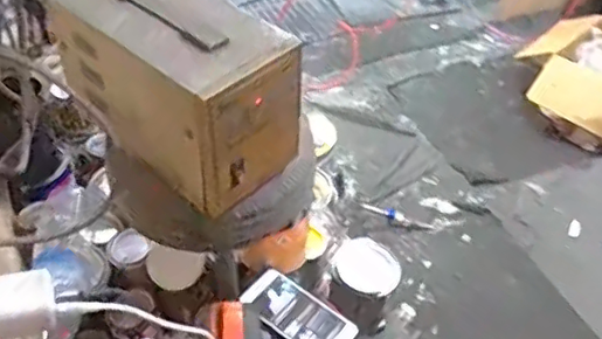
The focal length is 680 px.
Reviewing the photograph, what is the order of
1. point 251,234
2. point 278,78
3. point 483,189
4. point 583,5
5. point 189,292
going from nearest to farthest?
point 278,78, point 251,234, point 189,292, point 483,189, point 583,5

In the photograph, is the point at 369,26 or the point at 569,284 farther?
the point at 369,26

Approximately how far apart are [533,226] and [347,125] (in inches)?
23.25

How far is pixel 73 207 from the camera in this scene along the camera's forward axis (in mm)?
977

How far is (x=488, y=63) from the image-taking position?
2.165 m

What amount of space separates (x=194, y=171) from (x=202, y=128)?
61 mm

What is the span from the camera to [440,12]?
238.9 cm

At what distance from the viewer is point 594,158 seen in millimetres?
1845

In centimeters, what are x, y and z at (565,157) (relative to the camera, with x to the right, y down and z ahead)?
(71.5, -3.4, 187.8)

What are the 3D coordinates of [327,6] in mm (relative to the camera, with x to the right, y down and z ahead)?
(91, -556, 2312)

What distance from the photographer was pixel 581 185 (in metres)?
1.806

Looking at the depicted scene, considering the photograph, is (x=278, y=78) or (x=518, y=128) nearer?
(x=278, y=78)

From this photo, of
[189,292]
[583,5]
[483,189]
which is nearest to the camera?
[189,292]

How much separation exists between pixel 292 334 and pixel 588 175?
120.6cm

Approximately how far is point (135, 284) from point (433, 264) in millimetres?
937

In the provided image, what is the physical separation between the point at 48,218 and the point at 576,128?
4.851ft

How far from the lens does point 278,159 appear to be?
27.33 inches

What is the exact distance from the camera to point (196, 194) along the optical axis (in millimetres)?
653

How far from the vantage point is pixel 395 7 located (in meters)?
2.391

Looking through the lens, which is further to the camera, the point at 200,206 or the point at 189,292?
the point at 189,292

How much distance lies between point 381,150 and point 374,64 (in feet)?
1.246

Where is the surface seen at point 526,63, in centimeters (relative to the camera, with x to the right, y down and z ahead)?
(69.6, -32.7, 212.2)

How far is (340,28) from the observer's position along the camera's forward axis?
2.290 meters
